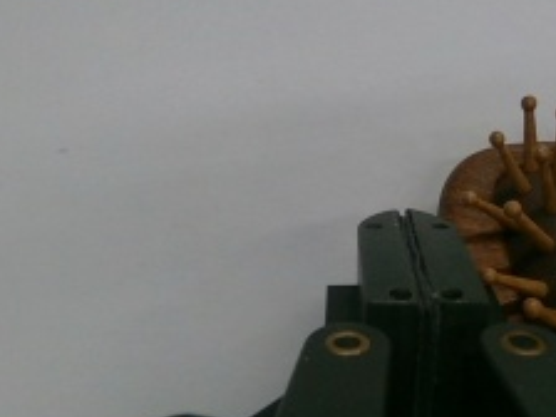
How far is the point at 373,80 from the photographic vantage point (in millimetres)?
159

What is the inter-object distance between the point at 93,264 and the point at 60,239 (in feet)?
0.037

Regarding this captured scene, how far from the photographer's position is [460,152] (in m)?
0.140

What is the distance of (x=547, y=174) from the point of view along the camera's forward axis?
104mm

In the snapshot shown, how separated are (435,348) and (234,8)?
142mm

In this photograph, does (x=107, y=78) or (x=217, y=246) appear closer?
(x=217, y=246)

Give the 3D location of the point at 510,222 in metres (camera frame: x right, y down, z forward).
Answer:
(0.044, 0.003, 0.096)

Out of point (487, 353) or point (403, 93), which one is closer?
point (487, 353)

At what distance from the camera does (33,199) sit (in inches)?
5.65

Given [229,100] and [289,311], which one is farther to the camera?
[229,100]

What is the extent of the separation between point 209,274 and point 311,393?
0.068 m

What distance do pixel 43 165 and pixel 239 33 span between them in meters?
0.070

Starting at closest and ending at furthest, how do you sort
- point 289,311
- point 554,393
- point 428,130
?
point 554,393 < point 289,311 < point 428,130

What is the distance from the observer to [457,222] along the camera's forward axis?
0.106m

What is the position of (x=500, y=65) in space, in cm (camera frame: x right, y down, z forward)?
(6.8, -4.4, 15.8)

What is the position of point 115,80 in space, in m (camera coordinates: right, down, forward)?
(-0.047, -0.037, 0.166)

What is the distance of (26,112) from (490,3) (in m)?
0.148

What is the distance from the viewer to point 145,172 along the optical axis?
0.145 metres

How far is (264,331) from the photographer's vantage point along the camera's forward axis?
11.7 centimetres

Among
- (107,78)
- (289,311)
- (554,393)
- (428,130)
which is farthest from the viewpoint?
(107,78)

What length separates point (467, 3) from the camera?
176mm

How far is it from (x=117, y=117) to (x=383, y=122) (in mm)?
74

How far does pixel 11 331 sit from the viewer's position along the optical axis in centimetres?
12.3
